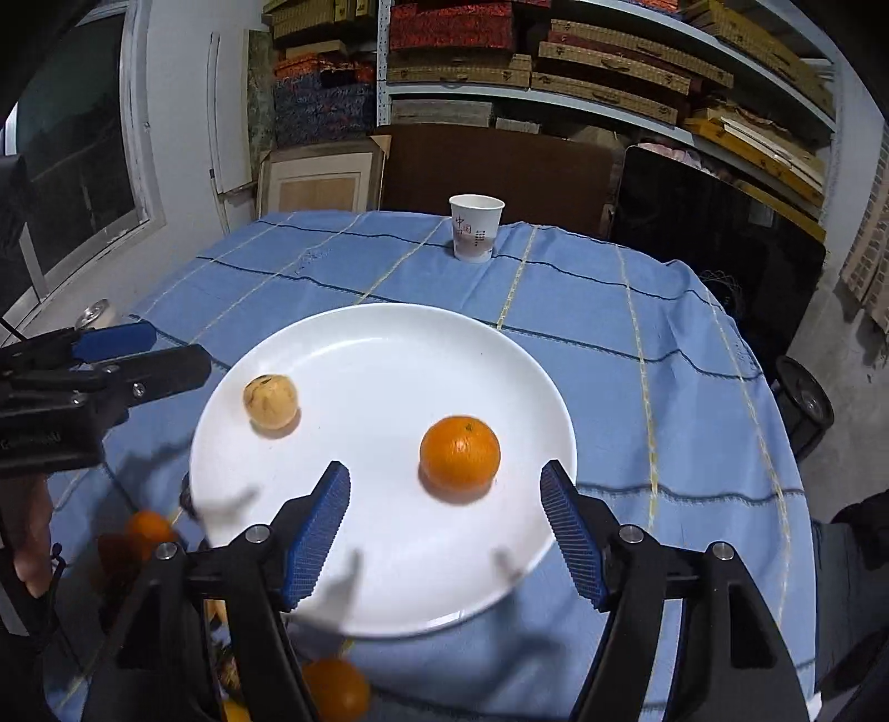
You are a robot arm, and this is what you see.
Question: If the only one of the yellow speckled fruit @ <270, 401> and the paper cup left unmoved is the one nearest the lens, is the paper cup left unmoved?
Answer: no

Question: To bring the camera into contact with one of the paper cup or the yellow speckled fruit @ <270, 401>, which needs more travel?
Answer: the paper cup

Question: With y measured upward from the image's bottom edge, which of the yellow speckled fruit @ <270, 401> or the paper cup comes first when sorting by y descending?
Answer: the paper cup

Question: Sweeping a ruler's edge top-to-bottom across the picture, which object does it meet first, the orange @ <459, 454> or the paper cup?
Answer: the paper cup

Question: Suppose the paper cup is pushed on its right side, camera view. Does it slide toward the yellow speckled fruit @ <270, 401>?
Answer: yes

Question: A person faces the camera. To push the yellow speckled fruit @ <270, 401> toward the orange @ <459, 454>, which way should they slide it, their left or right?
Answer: left

